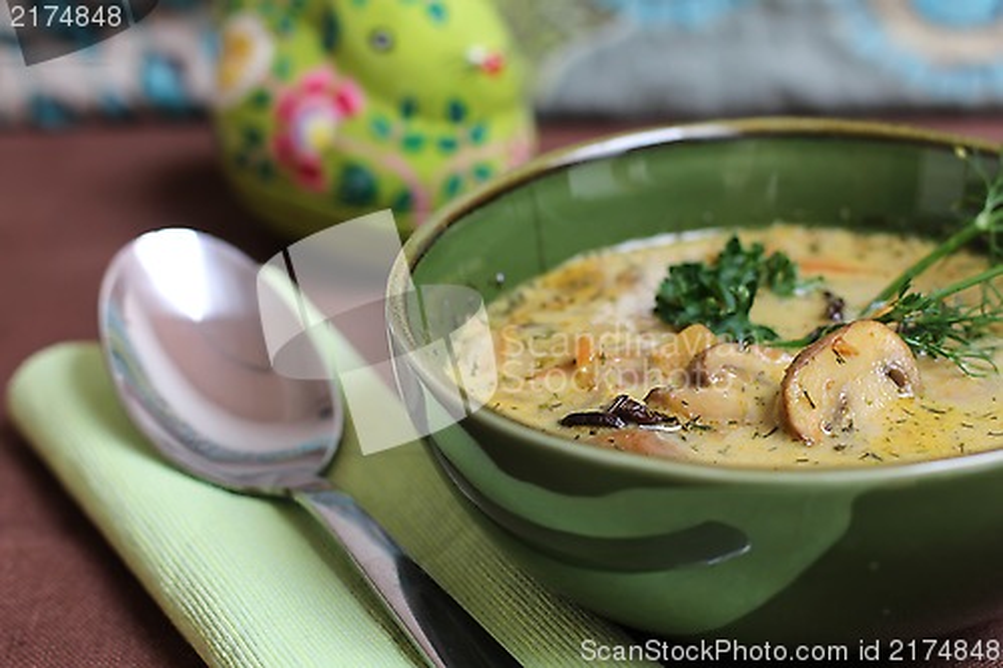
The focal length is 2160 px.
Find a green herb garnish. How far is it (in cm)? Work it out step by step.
Position in the image: (727, 291)
Opposite edges: (654, 307), (817, 281)
Apparent size = √((817 - 654)² + (307 - 281)²) = 165 px
Actual size ≈ 3.8 cm
Depth = focal length · actual size / apparent size = 2160 · 3.8 / 165 = 49.7 cm
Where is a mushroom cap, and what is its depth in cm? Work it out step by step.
Position in the image: (845, 380)
Opposite edges: (781, 420), (907, 346)
Apparent size = √((907 - 781)² + (420 - 346)²) = 146 px
Actual size ≈ 3.0 cm
Depth = focal length · actual size / apparent size = 2160 · 3.0 / 146 = 44.4 cm
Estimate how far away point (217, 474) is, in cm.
51.1
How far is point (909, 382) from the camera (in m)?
0.457
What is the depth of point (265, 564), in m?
0.473
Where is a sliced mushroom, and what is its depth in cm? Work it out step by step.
Position in the image: (727, 386)
Opposite edges: (648, 404), (783, 374)
Apparent size = √((783 - 648)² + (404 - 374)²) = 138 px
Actual size ≈ 2.9 cm
Depth = focal length · actual size / apparent size = 2160 · 2.9 / 138 = 45.4 cm
